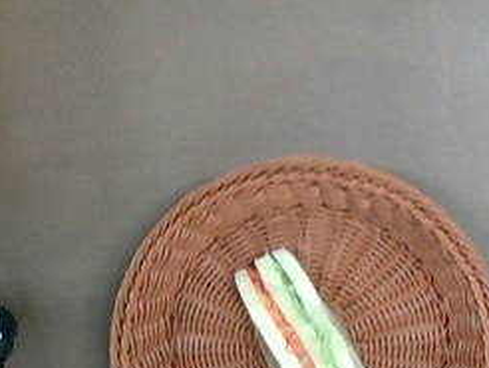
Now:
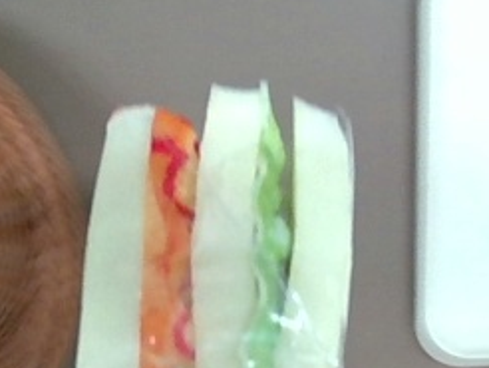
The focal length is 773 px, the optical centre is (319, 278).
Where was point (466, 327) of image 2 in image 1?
out of view
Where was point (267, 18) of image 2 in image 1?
out of view
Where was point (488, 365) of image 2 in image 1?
out of view
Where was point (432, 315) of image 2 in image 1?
out of view
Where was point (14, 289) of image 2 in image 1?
out of view
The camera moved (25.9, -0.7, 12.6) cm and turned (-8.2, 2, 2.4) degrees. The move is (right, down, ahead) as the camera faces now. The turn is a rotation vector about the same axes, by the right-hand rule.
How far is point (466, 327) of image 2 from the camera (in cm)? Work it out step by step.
In image 1: out of view, so can't triangulate
Depth by eye ≈ 52.8 cm
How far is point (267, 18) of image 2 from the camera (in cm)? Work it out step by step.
In image 1: out of view, so can't triangulate
Depth by eye ≈ 46.7 cm
